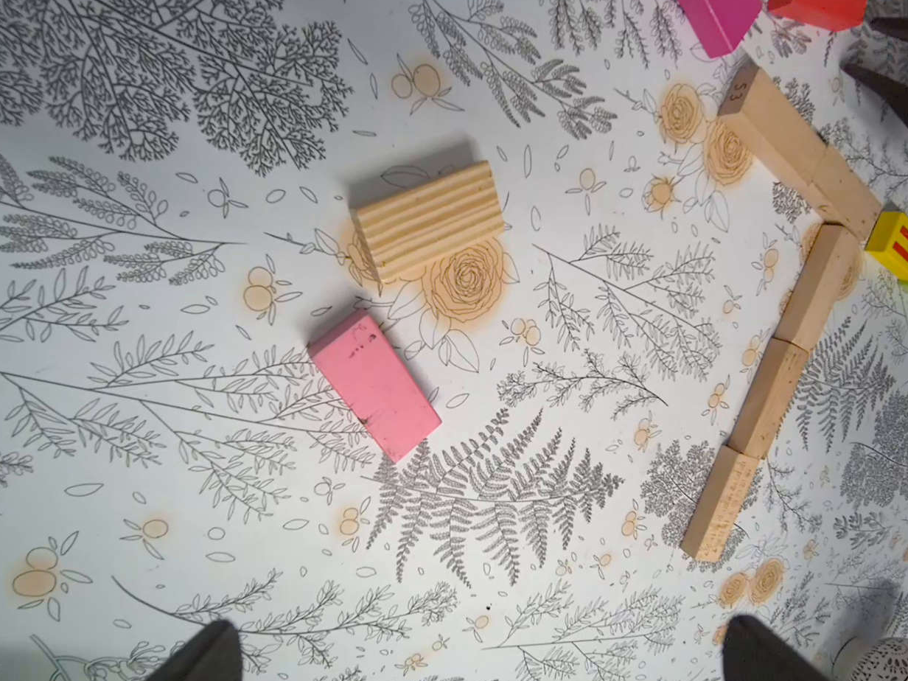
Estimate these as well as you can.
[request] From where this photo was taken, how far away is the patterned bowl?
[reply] 17.4 inches
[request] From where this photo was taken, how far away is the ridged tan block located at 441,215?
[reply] 8.0 inches
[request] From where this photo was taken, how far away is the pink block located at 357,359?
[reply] 8.0 inches
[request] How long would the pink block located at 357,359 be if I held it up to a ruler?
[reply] 2.4 inches
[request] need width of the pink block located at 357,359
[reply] 1.1 inches
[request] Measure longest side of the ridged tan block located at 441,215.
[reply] 2.3 inches
